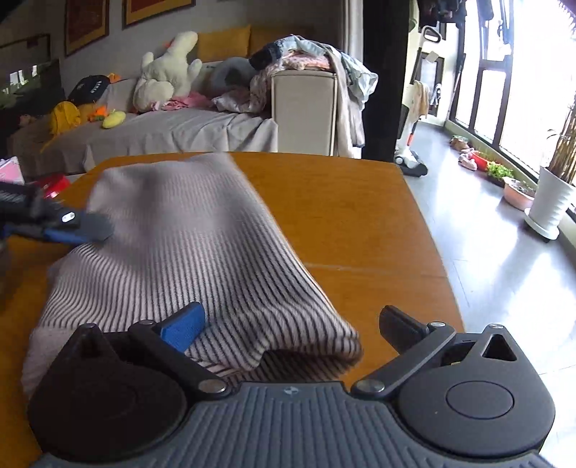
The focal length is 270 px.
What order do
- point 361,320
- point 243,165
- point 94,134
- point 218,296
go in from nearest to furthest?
point 218,296, point 361,320, point 243,165, point 94,134

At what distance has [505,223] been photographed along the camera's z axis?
1.297 meters

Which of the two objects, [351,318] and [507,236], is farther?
[507,236]

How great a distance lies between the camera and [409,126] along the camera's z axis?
5.218 feet

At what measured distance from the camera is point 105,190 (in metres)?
0.218

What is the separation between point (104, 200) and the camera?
21.0 centimetres

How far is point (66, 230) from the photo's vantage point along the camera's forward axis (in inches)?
5.21

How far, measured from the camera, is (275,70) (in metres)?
0.885

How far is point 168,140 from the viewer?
105.3 cm

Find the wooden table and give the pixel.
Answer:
(342, 223)

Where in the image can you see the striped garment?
[187,245]

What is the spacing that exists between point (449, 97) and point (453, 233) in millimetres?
3211

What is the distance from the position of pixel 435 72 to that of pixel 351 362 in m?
4.270

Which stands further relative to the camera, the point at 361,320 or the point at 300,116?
the point at 300,116

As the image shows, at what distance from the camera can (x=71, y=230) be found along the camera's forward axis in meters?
0.136

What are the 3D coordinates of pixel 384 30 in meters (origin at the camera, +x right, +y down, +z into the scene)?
(0.488, -1.130, 1.011)

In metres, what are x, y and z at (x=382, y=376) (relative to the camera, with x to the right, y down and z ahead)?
(0.023, 0.033, 0.059)

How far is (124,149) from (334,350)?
1427 millimetres

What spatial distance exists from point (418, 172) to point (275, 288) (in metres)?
1.888
